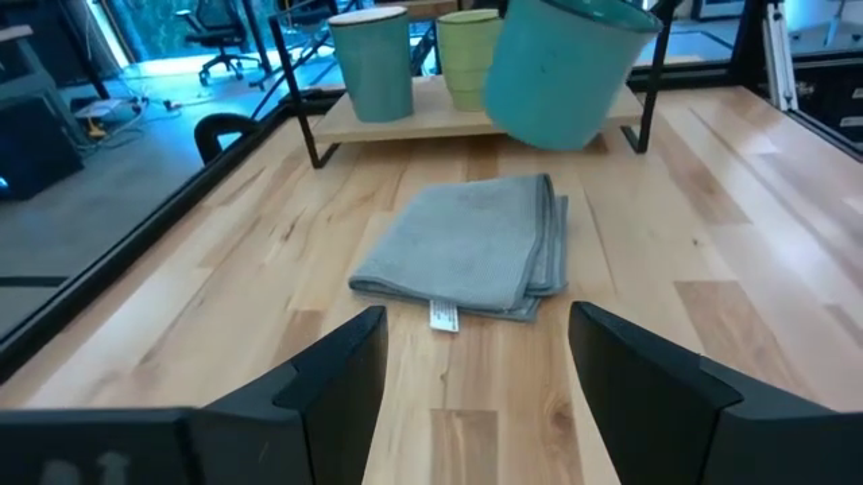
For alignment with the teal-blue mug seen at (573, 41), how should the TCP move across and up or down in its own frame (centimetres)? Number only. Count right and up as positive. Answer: [7.7, 8.5]
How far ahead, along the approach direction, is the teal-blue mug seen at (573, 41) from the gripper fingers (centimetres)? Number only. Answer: 21.1
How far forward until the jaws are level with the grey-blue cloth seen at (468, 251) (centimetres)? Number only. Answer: 24.4
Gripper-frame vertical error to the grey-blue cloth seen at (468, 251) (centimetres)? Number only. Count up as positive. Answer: -7.2
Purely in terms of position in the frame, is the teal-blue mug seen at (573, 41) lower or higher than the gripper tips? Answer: higher
